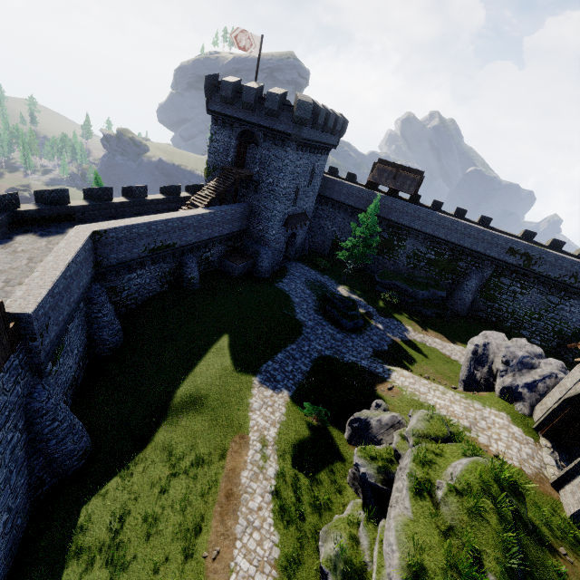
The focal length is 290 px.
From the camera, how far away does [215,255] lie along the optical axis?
97.1ft

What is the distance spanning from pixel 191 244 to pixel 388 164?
90.5 feet

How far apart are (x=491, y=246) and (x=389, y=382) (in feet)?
81.6

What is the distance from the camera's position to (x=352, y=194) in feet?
127

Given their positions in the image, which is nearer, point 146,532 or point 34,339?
point 34,339

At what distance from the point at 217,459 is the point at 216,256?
19591 millimetres

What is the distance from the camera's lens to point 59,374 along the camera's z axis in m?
15.0

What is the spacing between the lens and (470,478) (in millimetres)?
10508

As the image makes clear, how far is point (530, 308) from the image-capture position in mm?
34250

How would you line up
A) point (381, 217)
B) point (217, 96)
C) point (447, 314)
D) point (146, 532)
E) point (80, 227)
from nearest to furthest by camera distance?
point (146, 532) → point (80, 227) → point (217, 96) → point (447, 314) → point (381, 217)

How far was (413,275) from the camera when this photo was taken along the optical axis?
1396 inches

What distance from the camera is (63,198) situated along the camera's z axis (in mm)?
18922

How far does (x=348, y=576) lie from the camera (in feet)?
36.1

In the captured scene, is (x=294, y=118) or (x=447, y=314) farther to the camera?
(x=447, y=314)

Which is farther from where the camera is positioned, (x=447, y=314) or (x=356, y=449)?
(x=447, y=314)

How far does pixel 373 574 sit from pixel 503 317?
35.0 meters

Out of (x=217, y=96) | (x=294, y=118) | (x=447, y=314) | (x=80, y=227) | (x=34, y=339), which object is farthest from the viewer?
(x=447, y=314)

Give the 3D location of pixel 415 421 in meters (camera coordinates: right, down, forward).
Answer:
(6.17, 6.48, 14.26)

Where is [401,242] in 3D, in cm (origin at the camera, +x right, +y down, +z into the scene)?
(1483, -631, 3844)

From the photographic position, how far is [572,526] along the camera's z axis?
437 inches

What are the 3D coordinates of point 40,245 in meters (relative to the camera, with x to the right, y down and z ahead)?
(-14.02, -2.52, 16.28)

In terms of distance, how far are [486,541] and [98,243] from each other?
2244 cm

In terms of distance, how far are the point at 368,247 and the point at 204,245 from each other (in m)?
17.9
